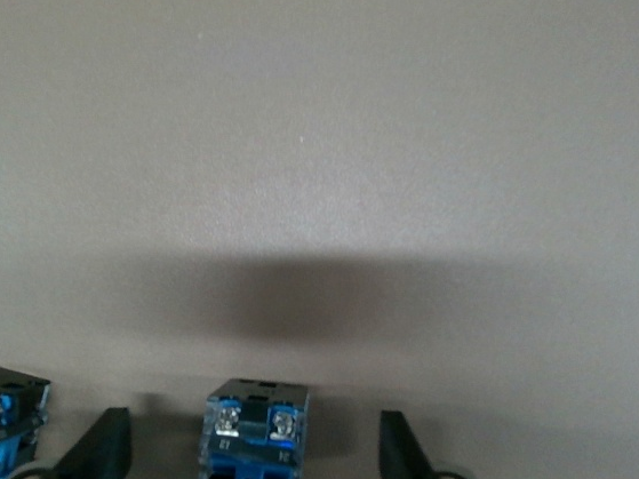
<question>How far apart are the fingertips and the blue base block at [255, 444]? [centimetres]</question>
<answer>Around 3.3 cm to the blue base block at [255, 444].</answer>
